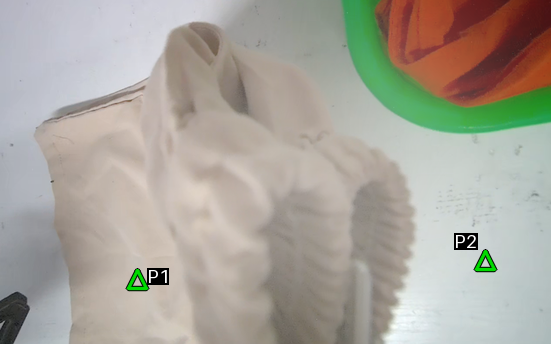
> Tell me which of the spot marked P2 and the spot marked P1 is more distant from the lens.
spot marked P1
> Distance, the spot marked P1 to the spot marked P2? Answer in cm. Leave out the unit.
36.0
